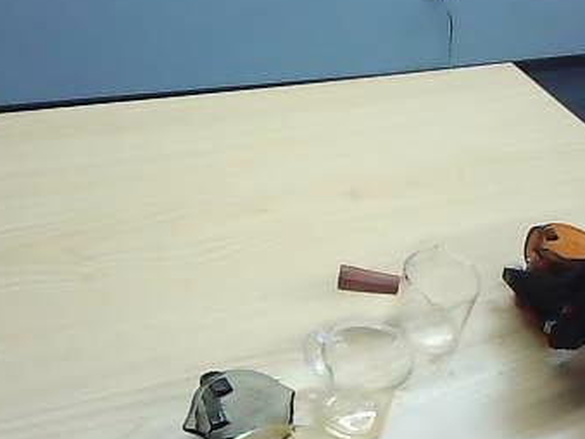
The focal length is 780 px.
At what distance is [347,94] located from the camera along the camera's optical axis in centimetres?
88.2

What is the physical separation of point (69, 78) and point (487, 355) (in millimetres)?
1714

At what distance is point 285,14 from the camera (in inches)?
88.71

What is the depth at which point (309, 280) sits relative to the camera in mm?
632

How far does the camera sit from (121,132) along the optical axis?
758 millimetres

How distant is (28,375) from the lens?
1.714 ft

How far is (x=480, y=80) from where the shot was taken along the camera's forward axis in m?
0.96

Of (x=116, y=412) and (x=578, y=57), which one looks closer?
(x=116, y=412)

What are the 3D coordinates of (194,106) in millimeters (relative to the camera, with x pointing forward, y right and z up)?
(814, -99, 113)

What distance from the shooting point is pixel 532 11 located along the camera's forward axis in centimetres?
271.7

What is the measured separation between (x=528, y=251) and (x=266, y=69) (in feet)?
5.85

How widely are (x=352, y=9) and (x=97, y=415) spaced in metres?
2.01

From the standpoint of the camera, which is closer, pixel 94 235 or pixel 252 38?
pixel 94 235

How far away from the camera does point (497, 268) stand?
0.68 metres

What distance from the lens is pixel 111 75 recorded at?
6.985 feet

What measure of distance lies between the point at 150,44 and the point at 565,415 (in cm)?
176.9

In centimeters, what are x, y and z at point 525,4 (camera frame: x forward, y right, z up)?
(267.9, 79.2, 72.8)

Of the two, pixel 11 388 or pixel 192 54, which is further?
pixel 192 54

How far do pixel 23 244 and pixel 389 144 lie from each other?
37.5 centimetres

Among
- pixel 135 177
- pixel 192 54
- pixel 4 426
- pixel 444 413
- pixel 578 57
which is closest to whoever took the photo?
pixel 4 426

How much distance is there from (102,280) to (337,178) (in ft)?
0.83

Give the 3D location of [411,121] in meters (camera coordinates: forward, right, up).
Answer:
(0.856, 0.130, 0.106)

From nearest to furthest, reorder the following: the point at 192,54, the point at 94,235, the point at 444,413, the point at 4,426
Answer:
the point at 4,426 < the point at 444,413 < the point at 94,235 < the point at 192,54
